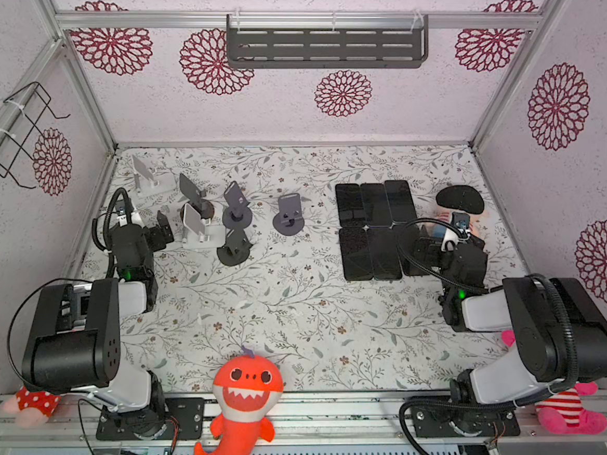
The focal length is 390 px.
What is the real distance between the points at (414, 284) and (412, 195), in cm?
28.0
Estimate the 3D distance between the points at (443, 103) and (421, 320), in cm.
64.4
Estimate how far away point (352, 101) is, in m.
1.17
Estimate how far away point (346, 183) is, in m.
1.14
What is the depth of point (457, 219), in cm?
80.5
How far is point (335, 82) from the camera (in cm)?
112.1
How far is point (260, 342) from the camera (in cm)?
85.2
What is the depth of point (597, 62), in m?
0.82
